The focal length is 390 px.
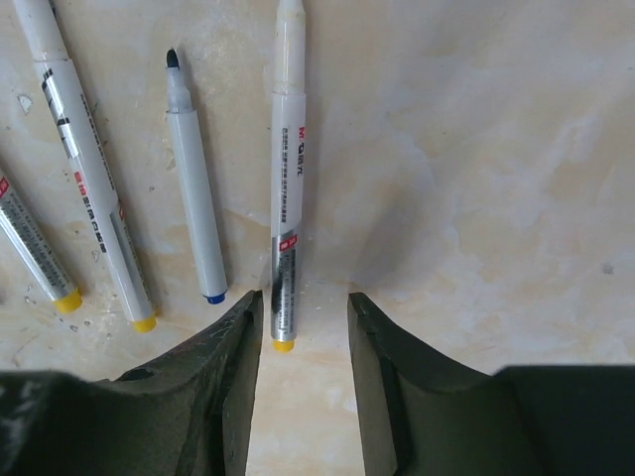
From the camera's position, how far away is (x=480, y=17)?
107 millimetres

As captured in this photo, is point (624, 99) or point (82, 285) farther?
point (82, 285)

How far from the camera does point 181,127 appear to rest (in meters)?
0.116

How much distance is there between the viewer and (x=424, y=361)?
0.261ft

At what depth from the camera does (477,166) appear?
12.8 cm

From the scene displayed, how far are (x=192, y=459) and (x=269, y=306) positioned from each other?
9.5cm

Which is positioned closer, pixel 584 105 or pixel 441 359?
pixel 441 359

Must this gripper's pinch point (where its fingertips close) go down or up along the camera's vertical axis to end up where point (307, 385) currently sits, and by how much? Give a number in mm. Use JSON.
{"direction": "down", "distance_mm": 47}

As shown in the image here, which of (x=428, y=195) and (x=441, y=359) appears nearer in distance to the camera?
(x=441, y=359)

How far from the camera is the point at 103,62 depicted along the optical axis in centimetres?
11.5

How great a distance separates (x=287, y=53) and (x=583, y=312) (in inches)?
5.99

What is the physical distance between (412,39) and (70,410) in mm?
116

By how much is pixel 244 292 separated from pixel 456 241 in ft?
0.275

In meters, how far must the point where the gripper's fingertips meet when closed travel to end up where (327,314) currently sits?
0.018

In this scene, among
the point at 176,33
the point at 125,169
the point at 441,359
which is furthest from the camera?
the point at 125,169

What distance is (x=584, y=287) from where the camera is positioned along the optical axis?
0.152m

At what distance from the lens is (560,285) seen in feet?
0.496

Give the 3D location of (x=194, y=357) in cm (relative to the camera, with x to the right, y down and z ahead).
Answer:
(-2.6, 2.5, 8.2)

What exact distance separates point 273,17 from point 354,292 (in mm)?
99

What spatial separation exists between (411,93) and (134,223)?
0.345 feet

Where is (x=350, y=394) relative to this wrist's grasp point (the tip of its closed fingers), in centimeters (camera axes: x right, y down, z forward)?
(2.0, 5.3, 3.5)

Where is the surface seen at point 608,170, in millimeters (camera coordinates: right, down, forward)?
(97, -24, 128)

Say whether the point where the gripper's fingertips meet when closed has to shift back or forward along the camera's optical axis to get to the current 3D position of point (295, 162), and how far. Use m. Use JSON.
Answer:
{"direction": "back", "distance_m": 0.025}

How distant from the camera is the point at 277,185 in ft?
0.422

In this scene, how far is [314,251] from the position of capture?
0.146m

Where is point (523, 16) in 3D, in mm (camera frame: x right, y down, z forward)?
(57, -63, 107)

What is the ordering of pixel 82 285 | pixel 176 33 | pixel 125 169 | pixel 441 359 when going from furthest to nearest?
pixel 82 285, pixel 125 169, pixel 176 33, pixel 441 359
